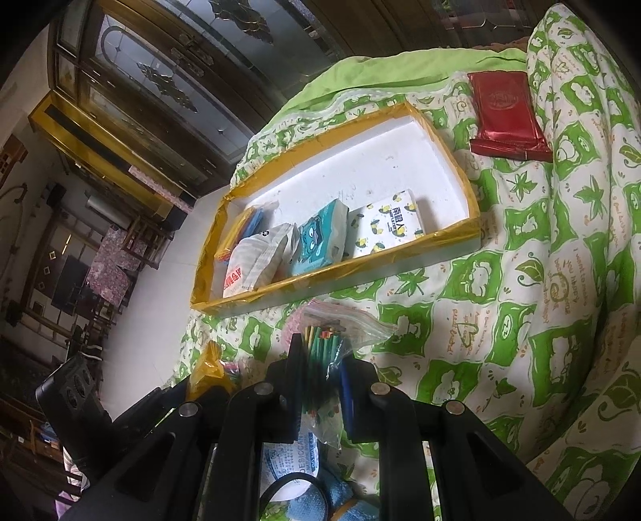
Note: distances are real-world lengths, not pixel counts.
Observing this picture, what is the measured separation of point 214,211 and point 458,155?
200.2 cm

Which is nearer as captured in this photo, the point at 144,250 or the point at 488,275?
the point at 488,275

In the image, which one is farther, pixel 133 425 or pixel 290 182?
pixel 290 182

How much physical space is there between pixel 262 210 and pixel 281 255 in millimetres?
129

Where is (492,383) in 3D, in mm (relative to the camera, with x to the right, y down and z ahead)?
(103, 62, 106)

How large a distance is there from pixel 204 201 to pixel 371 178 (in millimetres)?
2398

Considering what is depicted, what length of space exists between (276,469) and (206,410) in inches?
4.10

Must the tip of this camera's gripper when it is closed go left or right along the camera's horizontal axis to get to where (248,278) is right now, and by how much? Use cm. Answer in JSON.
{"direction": "left", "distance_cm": 5.8}

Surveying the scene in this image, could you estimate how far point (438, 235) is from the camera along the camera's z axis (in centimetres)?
13.4

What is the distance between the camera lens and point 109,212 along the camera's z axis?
238.6 centimetres

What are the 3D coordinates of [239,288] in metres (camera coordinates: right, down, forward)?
(-0.080, 0.012, 0.246)

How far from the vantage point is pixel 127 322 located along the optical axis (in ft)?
8.010

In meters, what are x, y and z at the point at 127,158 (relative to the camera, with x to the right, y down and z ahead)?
(-1.982, -1.231, 1.777)

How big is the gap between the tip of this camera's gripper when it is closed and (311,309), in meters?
0.020

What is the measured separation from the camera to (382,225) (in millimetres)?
179

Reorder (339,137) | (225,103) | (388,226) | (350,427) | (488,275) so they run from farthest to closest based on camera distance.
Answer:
(225,103) > (339,137) > (388,226) > (488,275) > (350,427)

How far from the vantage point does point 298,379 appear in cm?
8.4

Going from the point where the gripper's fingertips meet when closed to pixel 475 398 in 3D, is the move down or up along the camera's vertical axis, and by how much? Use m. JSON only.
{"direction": "down", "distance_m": 0.035}

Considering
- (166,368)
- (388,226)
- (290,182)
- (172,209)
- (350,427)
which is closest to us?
(350,427)

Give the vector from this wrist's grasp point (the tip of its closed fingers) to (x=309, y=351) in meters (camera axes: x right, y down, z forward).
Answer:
(-0.005, -0.002, -0.018)

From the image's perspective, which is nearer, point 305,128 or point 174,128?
point 305,128

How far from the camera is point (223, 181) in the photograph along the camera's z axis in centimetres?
200.8

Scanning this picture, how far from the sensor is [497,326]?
0.384 ft

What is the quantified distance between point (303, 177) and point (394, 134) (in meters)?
0.131

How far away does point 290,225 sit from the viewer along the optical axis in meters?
0.222

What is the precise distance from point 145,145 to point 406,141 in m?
2.542

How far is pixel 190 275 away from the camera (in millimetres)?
1642
